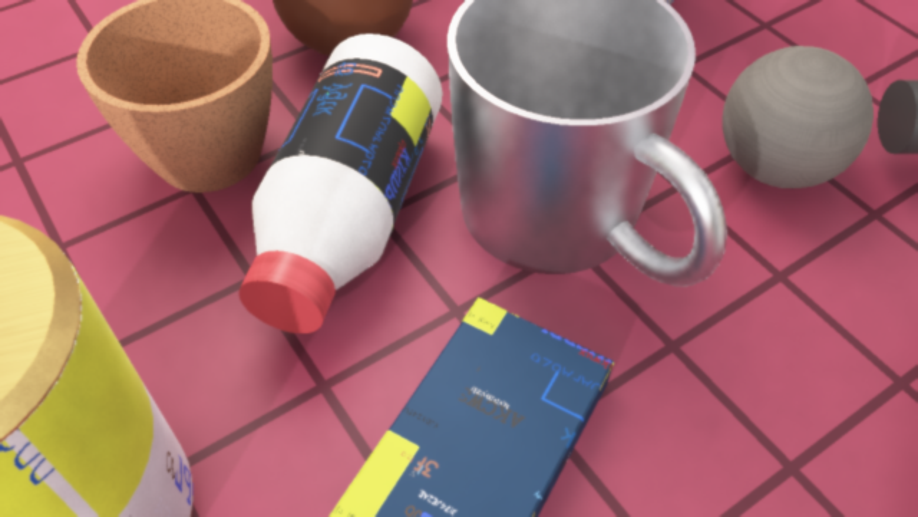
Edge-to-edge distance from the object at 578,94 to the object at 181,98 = 7.2 cm
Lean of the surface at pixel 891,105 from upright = 0°
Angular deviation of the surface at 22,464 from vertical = 0°
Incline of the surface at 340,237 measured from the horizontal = 54°
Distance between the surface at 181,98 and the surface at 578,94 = 17.2 cm
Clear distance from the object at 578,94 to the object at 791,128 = 3.4 cm
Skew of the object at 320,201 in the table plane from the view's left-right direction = 76°
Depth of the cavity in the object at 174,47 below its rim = 5.2 cm
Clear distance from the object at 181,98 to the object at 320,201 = 1.4 cm
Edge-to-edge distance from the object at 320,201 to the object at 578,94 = 1.4 cm
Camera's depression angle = 52°
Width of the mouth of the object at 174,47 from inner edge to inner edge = 6.5 cm
